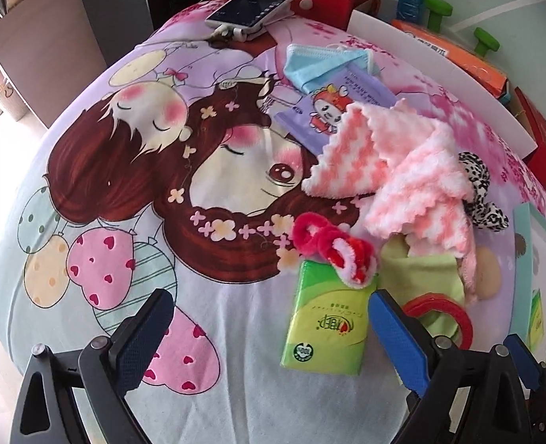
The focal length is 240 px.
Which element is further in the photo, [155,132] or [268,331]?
[155,132]

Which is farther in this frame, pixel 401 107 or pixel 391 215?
pixel 401 107

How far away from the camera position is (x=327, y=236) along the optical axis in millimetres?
130

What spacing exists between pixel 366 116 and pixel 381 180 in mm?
49

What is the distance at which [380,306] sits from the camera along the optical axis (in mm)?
101

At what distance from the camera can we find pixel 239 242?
159 mm

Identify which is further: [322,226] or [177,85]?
[177,85]

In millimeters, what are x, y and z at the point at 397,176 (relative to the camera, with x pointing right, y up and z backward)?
(86, 31, -150)

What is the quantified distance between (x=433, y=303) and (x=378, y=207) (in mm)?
74

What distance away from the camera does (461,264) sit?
126mm

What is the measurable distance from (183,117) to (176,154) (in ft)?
0.120

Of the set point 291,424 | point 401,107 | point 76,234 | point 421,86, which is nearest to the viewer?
point 291,424

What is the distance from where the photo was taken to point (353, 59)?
192mm

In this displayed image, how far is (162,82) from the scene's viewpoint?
0.186 metres

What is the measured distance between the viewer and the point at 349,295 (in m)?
0.130

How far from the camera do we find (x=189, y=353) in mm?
131

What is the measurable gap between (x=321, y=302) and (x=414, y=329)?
0.198ft

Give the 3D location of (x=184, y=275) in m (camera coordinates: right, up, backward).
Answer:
(-0.058, -0.035, -0.149)

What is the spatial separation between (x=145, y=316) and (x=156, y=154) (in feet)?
0.448

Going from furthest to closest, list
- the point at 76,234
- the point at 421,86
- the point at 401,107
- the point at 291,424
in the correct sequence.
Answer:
the point at 421,86 > the point at 401,107 > the point at 76,234 > the point at 291,424

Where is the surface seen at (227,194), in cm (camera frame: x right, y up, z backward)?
(-3.2, 2.0, -17.0)

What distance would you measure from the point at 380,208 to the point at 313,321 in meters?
0.084

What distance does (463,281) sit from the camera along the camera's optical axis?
0.413ft
